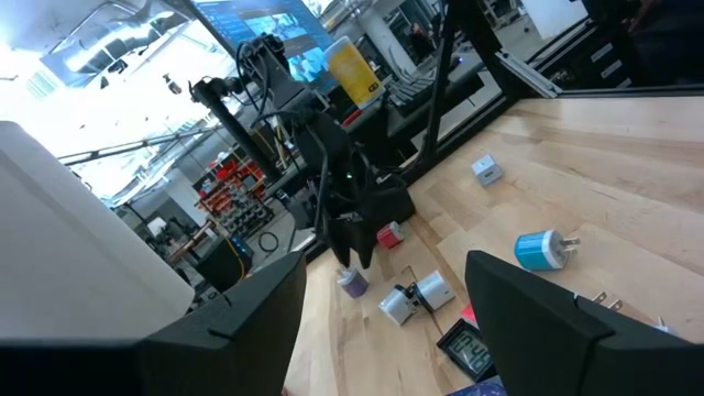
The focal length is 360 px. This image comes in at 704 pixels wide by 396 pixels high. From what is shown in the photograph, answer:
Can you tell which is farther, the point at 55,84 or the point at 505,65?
the point at 55,84

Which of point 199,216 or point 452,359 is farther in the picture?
point 199,216

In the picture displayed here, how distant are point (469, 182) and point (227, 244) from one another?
13.084 ft

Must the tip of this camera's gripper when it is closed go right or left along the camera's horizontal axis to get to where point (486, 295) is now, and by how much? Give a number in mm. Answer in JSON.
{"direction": "right", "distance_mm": 24}

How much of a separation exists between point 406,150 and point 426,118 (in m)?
0.110

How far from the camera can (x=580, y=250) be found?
0.314 meters

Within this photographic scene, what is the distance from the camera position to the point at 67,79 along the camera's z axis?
335.7 centimetres

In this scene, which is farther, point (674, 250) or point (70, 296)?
point (70, 296)

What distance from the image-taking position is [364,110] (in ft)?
3.618

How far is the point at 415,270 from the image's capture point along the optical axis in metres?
0.473

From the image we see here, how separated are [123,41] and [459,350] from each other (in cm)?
426.5

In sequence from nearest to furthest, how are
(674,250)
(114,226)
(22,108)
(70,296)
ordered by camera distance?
(674,250) < (70,296) < (114,226) < (22,108)

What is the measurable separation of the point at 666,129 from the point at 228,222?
4198 mm

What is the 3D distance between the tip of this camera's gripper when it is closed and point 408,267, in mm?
395

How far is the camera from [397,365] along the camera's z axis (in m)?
0.352

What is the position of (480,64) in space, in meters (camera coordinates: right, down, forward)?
(0.346, -0.380, 0.980)

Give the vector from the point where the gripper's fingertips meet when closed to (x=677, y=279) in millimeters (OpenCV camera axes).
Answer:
(208, 34, 129)

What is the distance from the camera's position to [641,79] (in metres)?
0.706

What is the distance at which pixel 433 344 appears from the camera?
13.46 inches

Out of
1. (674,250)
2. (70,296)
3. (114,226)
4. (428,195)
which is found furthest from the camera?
(428,195)

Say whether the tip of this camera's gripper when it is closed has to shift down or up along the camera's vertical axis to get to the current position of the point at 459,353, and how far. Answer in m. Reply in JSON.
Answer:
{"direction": "down", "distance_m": 0.109}

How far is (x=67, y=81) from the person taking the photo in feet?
11.052

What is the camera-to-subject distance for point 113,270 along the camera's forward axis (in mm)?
327

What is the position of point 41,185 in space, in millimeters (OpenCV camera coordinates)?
(-276, -14, 310)

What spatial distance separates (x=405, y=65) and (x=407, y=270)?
398.1cm

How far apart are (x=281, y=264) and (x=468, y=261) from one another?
5.5 cm

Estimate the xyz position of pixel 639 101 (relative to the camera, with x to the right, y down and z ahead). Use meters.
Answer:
(0.351, -0.123, 0.435)
